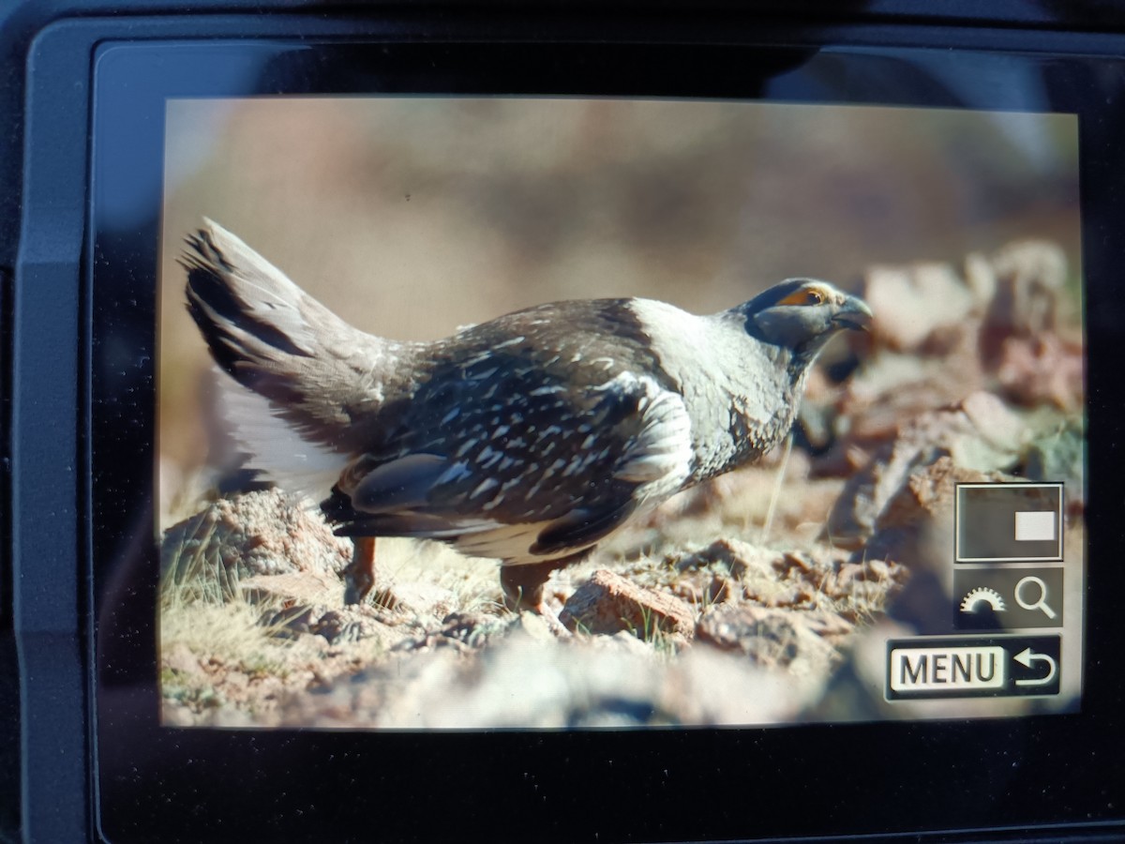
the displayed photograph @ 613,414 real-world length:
6 cm
